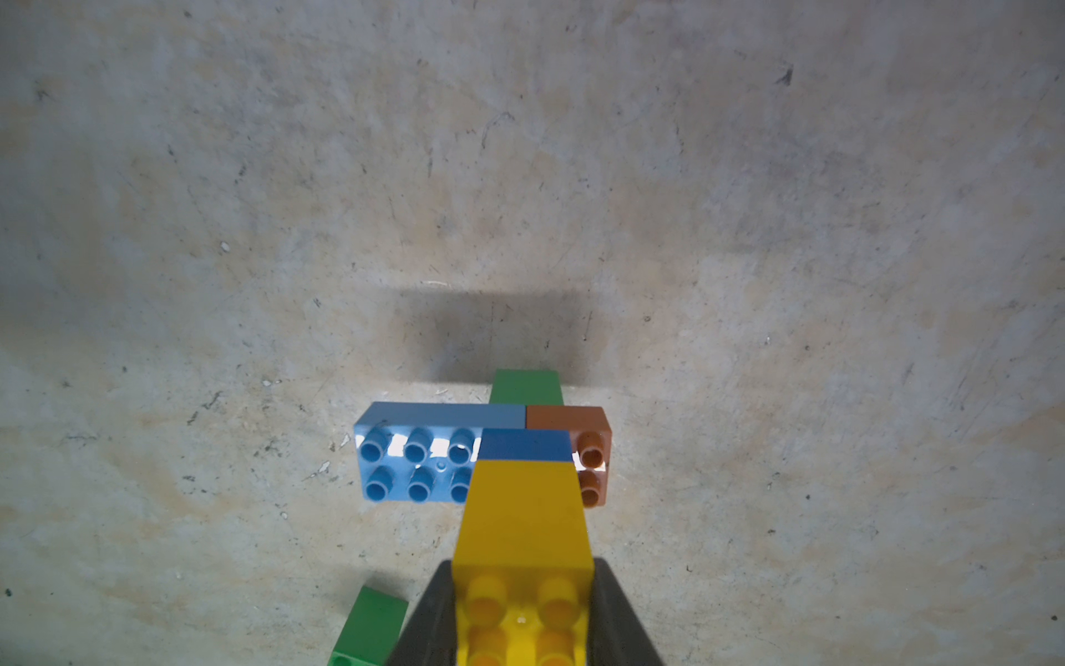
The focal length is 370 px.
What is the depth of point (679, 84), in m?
0.153
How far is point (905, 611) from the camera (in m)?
0.239
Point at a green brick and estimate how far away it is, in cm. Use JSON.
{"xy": [519, 387], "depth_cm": 17.4}
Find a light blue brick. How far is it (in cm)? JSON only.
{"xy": [416, 475], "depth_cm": 14.0}
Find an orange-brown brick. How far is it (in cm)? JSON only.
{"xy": [582, 422], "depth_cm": 14.4}
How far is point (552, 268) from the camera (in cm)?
17.6
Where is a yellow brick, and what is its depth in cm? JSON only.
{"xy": [523, 567], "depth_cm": 8.4}
